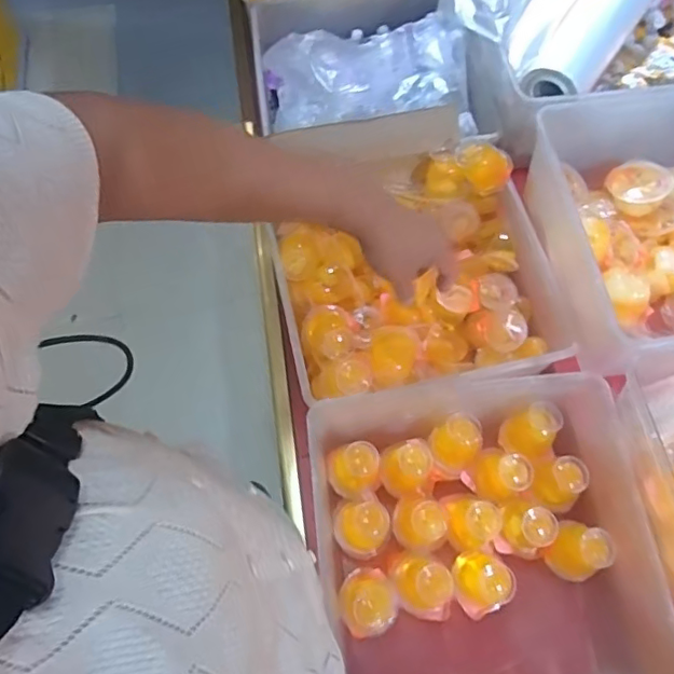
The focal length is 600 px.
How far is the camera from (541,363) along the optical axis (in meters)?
0.61

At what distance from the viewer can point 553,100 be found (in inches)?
26.11

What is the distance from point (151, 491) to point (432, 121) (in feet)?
1.86

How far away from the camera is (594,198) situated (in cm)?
71.2

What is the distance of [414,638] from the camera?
64.6 centimetres

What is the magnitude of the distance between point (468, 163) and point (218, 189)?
1.200 feet

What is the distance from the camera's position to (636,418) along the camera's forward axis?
570 millimetres

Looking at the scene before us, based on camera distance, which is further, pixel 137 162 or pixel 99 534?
pixel 137 162

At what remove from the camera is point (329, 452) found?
654 mm

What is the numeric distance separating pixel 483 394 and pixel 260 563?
31.6 cm

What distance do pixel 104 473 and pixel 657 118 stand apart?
2.378 feet

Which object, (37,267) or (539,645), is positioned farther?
(539,645)

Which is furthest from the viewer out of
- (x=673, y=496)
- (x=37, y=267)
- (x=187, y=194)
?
(x=673, y=496)

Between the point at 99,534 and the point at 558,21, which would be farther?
the point at 558,21

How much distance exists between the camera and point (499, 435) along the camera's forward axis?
2.136 ft

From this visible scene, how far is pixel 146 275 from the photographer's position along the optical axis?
1.766 ft

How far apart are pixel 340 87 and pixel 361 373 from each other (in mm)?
386

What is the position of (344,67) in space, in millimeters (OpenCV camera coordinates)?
(10, -344, 763)

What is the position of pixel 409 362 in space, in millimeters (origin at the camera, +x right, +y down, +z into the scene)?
(76, 27, 627)

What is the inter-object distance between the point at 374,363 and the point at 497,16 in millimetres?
443

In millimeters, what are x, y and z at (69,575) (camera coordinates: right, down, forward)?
(-104, 93, 237)

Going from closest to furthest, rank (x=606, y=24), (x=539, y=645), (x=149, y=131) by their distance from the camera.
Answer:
1. (x=149, y=131)
2. (x=539, y=645)
3. (x=606, y=24)

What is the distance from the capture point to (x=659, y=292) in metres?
0.69
